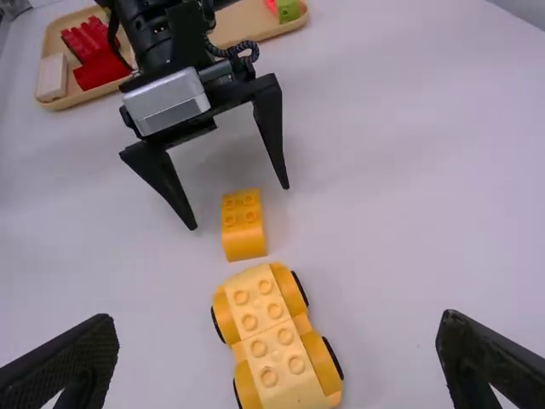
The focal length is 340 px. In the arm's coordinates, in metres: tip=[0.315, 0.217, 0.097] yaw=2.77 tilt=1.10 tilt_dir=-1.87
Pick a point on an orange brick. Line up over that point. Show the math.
Orange brick: pixel (243, 229)
Where the gripper would land: (302, 386)
Error right in the image ≈ -0.040 m
Error up in the image ≈ 0.110 m
Image right, in the arm's axes = (cos(yaw), sin(yaw)) = (cos(2.77), sin(2.77)) = (-0.932, 0.363)
Image up, in the arm's axes = (-sin(yaw), cos(yaw)) = (-0.363, -0.932)
Move = error right · image right + error up · image up = -0.040 · (-0.932, 0.363) + 0.110 · (-0.363, -0.932) = (-0.003, -0.117) m
Target = tip + move = (0.315, 0.217) + (-0.003, -0.117) = (0.312, 0.100) m
Length of the move = √((-0.003)² + (-0.117)²) = 0.117 m
Lined up already (within 0.02 m)? 0.117 ≥ 0.02, so no
